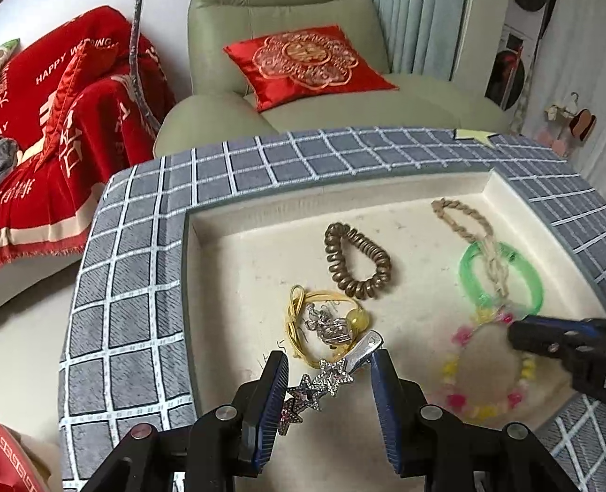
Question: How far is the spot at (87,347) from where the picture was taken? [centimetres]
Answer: 15.4

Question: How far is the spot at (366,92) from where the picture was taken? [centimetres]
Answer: 72.1

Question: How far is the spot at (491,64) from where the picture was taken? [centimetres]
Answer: 93.1

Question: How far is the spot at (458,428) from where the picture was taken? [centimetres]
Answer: 5.8

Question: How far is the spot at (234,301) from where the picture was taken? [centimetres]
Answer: 17.9

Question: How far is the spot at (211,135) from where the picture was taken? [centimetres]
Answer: 50.3

